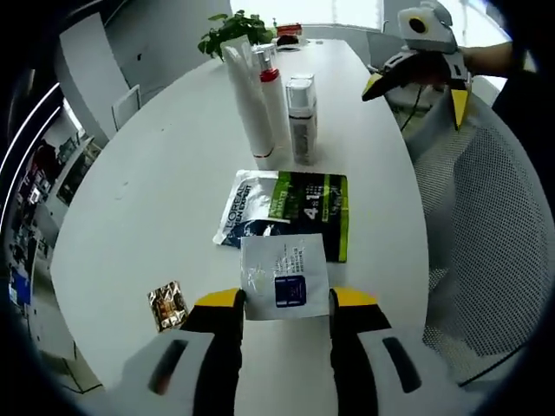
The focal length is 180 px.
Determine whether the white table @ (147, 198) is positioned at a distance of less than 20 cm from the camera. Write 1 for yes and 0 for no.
0

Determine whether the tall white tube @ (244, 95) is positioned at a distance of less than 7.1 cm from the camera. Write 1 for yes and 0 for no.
0

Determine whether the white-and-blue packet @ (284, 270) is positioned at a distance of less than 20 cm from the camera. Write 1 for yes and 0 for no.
1

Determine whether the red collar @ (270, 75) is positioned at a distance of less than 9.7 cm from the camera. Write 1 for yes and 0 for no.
0

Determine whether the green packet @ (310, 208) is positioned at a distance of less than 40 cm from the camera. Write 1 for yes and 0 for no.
1

